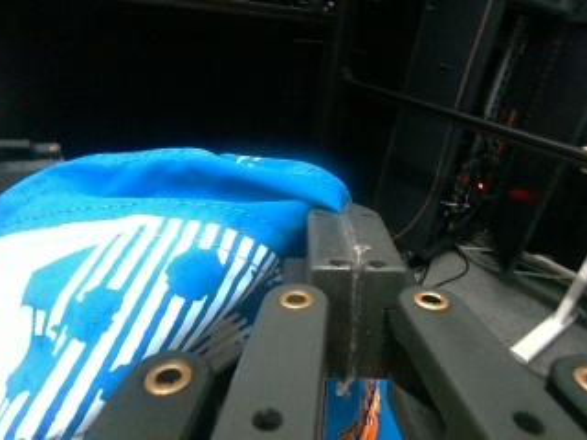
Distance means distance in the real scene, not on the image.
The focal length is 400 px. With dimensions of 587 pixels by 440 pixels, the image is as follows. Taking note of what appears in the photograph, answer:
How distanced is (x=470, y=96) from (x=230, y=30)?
0.82m

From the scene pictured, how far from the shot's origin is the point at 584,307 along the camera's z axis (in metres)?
1.71

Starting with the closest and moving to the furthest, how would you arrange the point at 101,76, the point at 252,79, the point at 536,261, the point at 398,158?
the point at 101,76
the point at 252,79
the point at 398,158
the point at 536,261

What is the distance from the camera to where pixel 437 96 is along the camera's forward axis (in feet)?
4.52

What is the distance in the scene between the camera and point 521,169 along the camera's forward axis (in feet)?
5.64

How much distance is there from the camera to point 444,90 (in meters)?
1.36

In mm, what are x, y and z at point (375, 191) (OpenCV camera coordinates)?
(335, -117, 1635)

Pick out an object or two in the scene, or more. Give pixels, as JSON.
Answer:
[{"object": "cap", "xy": [123, 283]}]

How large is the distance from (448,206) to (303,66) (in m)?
0.91

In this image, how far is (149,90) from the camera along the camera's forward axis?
113.5 centimetres

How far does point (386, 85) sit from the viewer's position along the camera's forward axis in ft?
4.90

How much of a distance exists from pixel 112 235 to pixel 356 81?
1471 millimetres

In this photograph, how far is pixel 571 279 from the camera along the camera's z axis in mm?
1804

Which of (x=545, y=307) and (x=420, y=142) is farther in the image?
(x=545, y=307)

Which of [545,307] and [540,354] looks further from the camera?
[545,307]

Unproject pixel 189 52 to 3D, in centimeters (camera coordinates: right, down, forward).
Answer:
(-29.9, -48.5, 115.3)

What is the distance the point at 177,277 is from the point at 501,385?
0.209ft

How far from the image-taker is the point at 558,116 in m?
1.52
